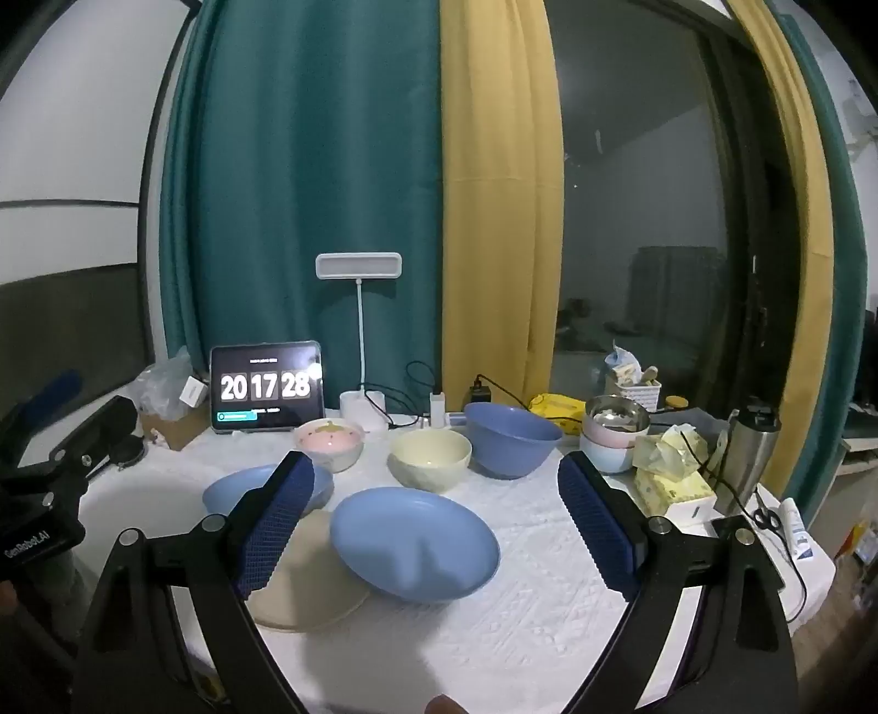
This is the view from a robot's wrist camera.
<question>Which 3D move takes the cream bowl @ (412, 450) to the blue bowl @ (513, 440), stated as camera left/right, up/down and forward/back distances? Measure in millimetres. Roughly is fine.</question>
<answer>143 mm to the right / 36 mm up / 87 mm back</answer>
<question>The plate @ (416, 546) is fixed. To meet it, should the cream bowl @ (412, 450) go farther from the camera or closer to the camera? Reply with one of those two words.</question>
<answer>closer</answer>
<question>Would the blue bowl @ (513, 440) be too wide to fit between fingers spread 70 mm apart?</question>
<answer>yes</answer>
